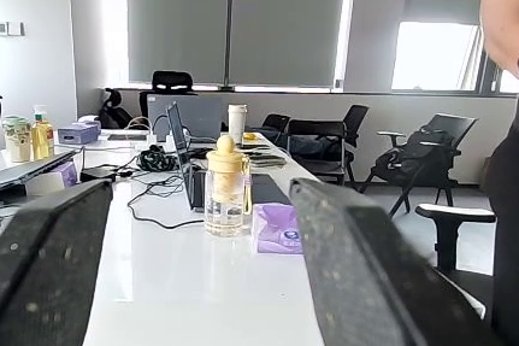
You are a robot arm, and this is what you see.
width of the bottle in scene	3.4 inches
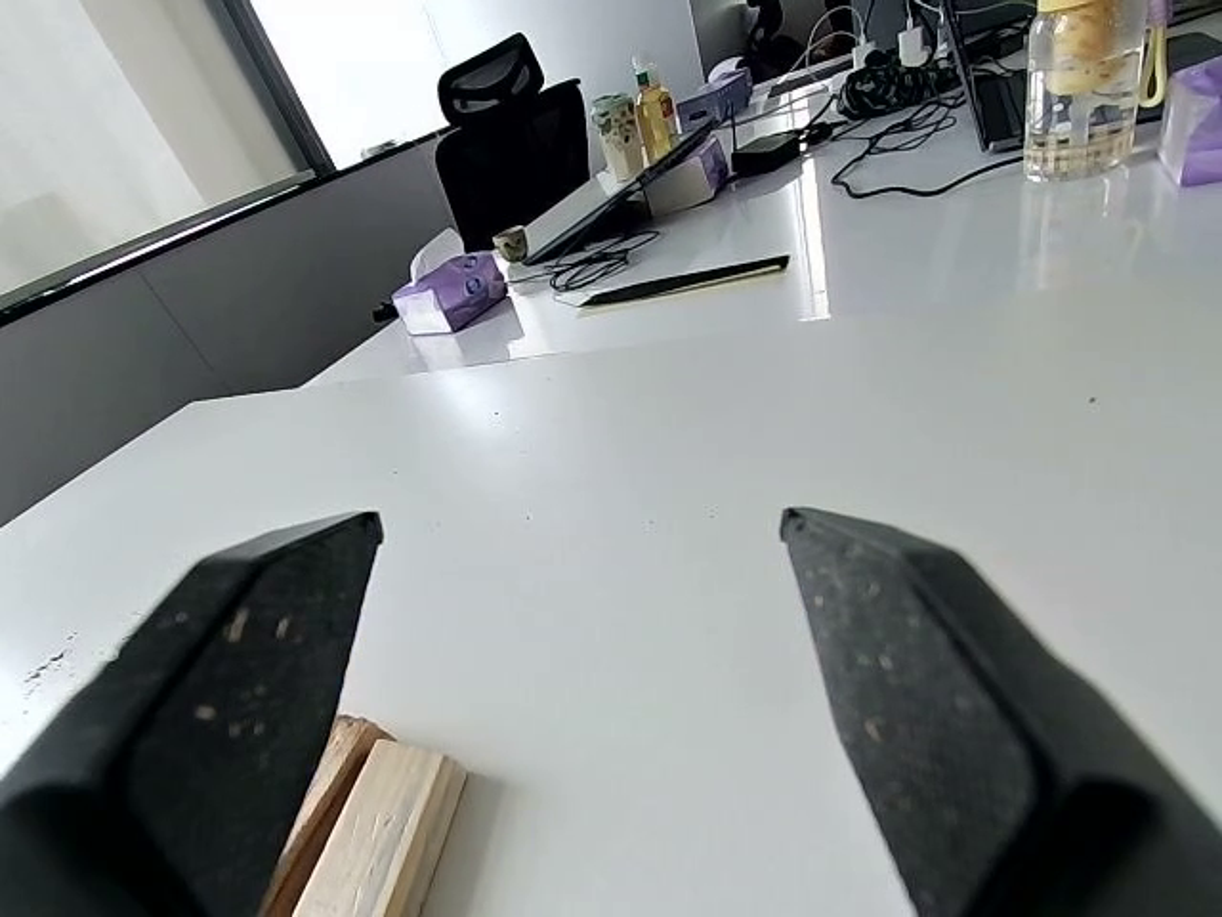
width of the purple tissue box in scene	3.2 inches
